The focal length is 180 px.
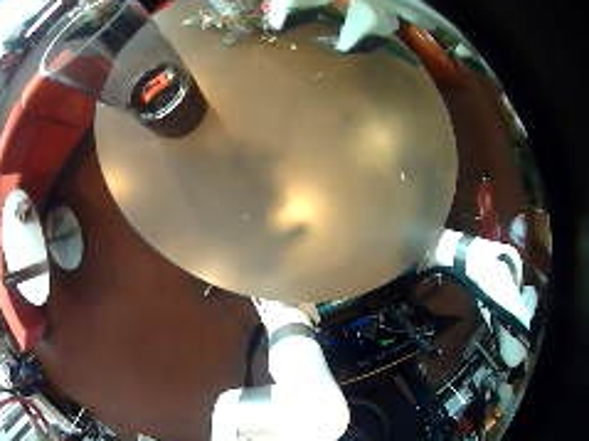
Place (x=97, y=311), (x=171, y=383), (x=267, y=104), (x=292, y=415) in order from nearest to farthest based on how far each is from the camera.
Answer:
(x=292, y=415) < (x=267, y=104) < (x=97, y=311) < (x=171, y=383)

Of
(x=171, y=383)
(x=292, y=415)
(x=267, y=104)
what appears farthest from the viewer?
(x=171, y=383)

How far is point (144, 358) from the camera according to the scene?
3.284 feet

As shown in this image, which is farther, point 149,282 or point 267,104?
point 149,282

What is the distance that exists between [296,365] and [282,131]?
37.3 cm

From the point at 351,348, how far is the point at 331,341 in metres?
0.07

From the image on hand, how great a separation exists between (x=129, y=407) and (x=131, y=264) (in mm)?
2290

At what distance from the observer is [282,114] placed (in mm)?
327

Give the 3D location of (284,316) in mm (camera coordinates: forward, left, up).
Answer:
(327, 10, -181)

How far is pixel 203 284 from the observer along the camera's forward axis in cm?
116.9

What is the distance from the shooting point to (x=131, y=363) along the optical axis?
37.77 inches

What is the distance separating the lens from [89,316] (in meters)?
0.86

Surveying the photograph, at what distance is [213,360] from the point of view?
1.19 meters

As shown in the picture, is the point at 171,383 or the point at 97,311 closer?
the point at 97,311

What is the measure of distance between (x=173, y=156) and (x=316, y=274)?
1.154 ft

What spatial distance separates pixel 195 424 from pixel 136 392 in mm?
881

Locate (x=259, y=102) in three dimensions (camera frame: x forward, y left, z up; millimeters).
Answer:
(319, 47, 220)

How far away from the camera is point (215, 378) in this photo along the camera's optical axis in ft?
3.92

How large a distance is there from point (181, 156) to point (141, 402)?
9.194ft

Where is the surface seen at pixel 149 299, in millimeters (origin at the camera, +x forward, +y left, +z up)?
(1035, 1106, -601)

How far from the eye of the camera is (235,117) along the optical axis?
1.019 feet

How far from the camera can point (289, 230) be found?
339 millimetres

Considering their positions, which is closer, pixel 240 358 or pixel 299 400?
pixel 299 400
